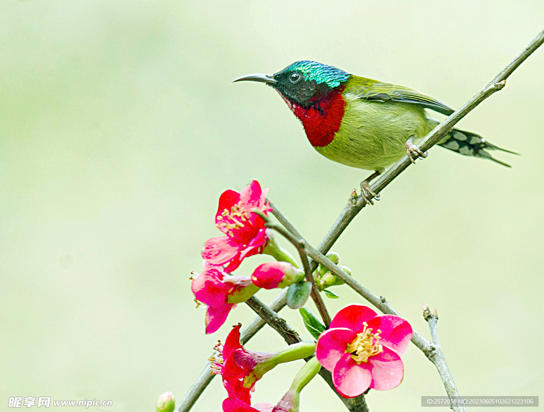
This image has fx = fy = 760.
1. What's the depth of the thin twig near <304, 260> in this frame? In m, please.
Roughly 0.249 m from the viewpoint.
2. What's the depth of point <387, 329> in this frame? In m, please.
Roughly 0.260 m from the viewpoint.
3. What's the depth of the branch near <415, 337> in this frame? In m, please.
Roughly 0.290 m from the viewpoint.
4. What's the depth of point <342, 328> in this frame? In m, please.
Roughly 0.254 m from the viewpoint.
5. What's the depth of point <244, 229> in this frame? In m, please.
Roughly 0.268 m from the viewpoint.
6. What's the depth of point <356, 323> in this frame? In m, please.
Roughly 0.260 m from the viewpoint.
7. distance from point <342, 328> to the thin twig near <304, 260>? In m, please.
0.027 m
